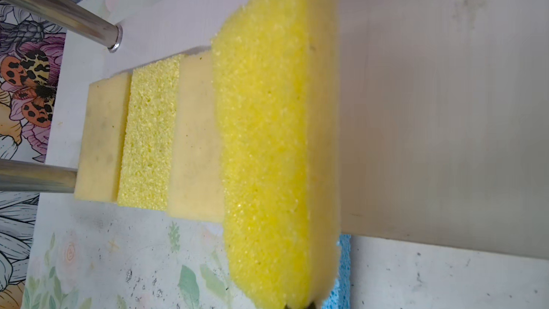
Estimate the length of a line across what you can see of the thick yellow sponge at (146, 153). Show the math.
Physical size ~ 12.0 cm
Opposite edges: (141, 207), (157, 61)
Size in pixels = sqrt((157 - 141)**2 + (207 - 61)**2) = 147 px
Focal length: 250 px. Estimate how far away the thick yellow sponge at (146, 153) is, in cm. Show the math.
Depth = focal length * physical size / size in pixels = 250 * 12.0 / 147 = 20.4 cm
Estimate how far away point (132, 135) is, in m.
0.23
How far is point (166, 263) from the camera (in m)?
0.31
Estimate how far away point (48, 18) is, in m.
0.25
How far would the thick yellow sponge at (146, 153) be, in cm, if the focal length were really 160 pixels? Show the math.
Depth = focal length * physical size / size in pixels = 160 * 12.0 / 147 = 13.1 cm
